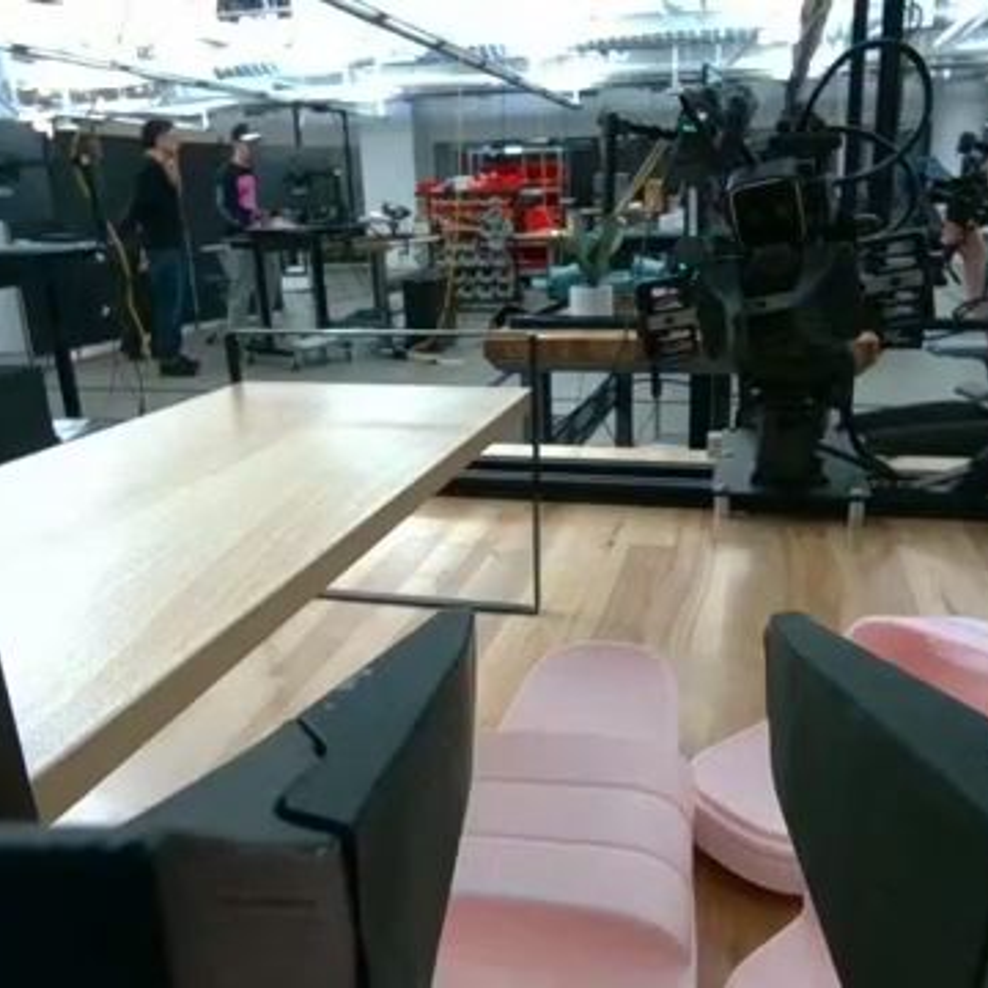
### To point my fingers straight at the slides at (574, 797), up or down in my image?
down

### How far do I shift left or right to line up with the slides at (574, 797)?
left by 0.003 m

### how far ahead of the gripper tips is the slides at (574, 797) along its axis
0.163 m

